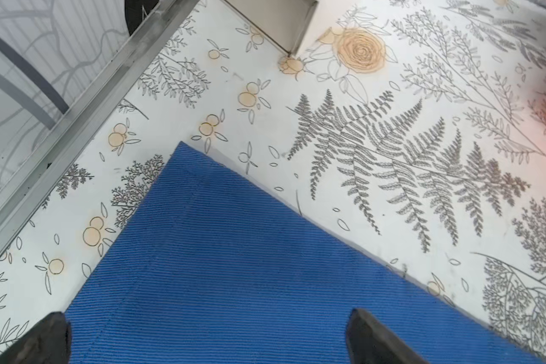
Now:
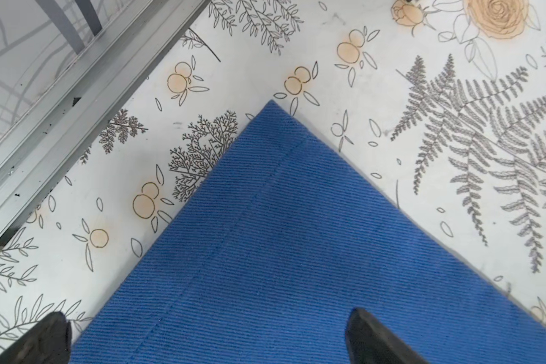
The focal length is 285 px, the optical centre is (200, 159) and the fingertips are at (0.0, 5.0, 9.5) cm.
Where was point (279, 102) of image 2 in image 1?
[193, 142]
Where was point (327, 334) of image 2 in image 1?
[245, 324]
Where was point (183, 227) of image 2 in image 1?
[121, 248]
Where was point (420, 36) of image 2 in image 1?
[302, 79]
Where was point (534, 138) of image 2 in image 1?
[406, 143]
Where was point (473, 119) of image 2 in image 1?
[353, 135]
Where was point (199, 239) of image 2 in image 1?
[134, 256]
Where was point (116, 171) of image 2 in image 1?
[69, 211]
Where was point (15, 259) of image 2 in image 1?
out of view
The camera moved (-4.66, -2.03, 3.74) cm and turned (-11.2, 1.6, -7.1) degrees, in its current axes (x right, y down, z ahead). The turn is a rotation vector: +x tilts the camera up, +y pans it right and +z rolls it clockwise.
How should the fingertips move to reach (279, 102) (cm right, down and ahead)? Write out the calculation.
In image 1: (193, 142)
Lens distortion: small
With the camera's turn undone = (193, 142) rotated by (11.2, -1.6, 7.1) degrees = (190, 84)
Disparity in x = 190 - 279 = -89 px
Pixels from centre = 190 - 200 = -10 px
Depth = (focal length * move right - pixels from centre * move ahead) / disparity = (285 * (-4.66) - (-10) * 3.74) / (-89) = (-1328.1 - (-37.4)) / (-89) = -1290.7 / (-89) = 14.5 cm
Right of the camera ~ 4.0 cm
Down from the camera ~ -2.7 cm
From the fingertips = (right, down, depth) - fingertips = (4.0, -2.7, 14.5) - (0.0, 5.0, 9.5) = (4.0, -7.7, 5.0) cm
Is that point where the fingertips would close? no
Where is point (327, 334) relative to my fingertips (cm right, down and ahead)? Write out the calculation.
In image 1: (245, 324)
Lens distortion: small
With the camera's turn undone = (245, 324) rotated by (11.2, -1.6, 7.1) degrees = (218, 259)
Disparity in x = 218 - 327 = -109 px
Pixels from centre = 218 - 200 = 18 px
Depth = (focal length * move right - pixels from centre * move ahead) / disparity = (285 * (-4.66) - 18 * 3.74) / (-109) = (-1328.1 - 67.32) / (-109) = -1395.42 / (-109) = 12.8 cm
Right of the camera ~ 5.7 cm
Down from the camera ~ 7.4 cm
From the fingertips = (right, down, depth) - fingertips = (5.7, 7.4, 12.8) - (0.0, 5.0, 9.5) = (5.7, 2.4, 3.3) cm
Is that point where the fingertips would close? no
